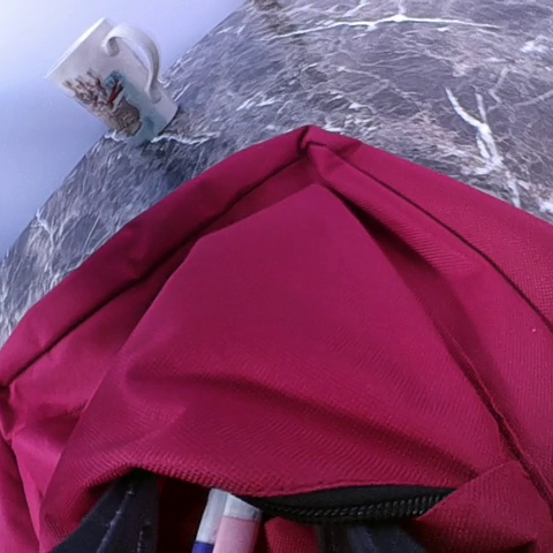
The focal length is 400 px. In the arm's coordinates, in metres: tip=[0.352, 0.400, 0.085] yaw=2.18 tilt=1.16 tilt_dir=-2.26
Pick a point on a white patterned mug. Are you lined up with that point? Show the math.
White patterned mug: at (113, 81)
Where the gripper would land, going straight down: (235, 477)
Gap right in the image ≈ -0.139 m
Gap up in the image ≈ 0.364 m
Image right, in the arm's axes = (cos(yaw), sin(yaw)) = (cos(2.18), sin(2.18)) = (-0.572, 0.820)
Image up, in the arm's axes = (-sin(yaw), cos(yaw)) = (-0.820, -0.572)
Move = gap right × image right + gap up × image up = -0.139 × (-0.572, 0.820) + 0.364 × (-0.820, -0.572) = (-0.219, -0.322) m
Target = tip + move = (0.352, 0.400) + (-0.219, -0.322) = (0.133, 0.078) m
Distance to move = √((-0.219)² + (-0.322)²) = 0.389 m
Lined up (within 0.02 m)? 0.389 ≥ 0.02, so no
